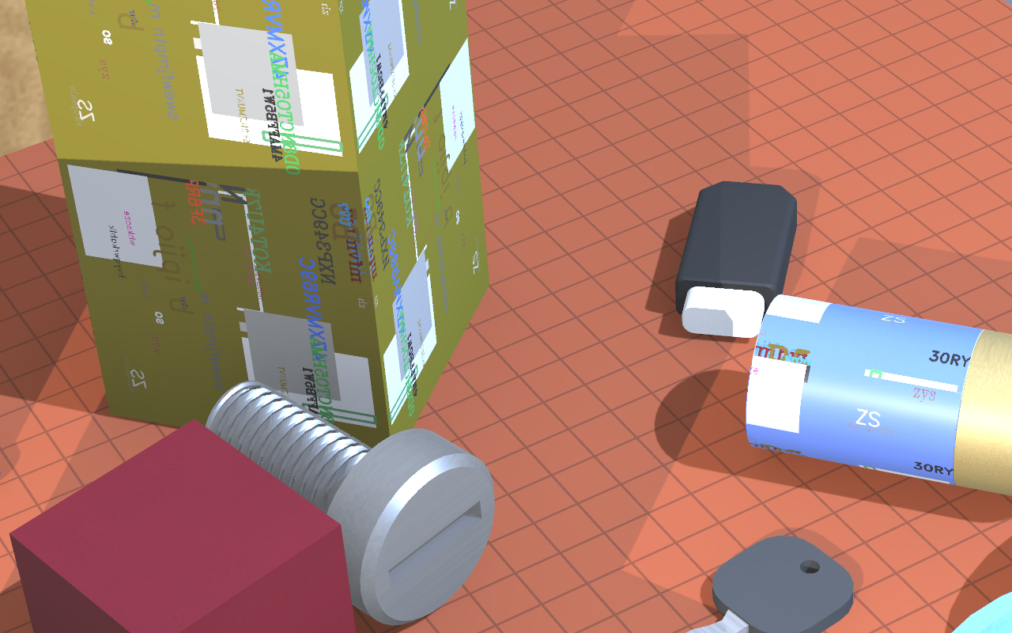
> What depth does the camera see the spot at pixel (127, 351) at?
0.577 meters
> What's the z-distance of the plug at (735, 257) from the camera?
0.605 meters
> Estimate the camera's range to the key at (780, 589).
0.532 meters
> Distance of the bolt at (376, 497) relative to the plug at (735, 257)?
0.129 meters
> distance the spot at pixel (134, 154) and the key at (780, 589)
0.158 meters
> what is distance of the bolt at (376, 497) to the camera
0.514 meters
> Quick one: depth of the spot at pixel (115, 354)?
0.579 meters
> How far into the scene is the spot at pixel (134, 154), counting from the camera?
0.540 meters
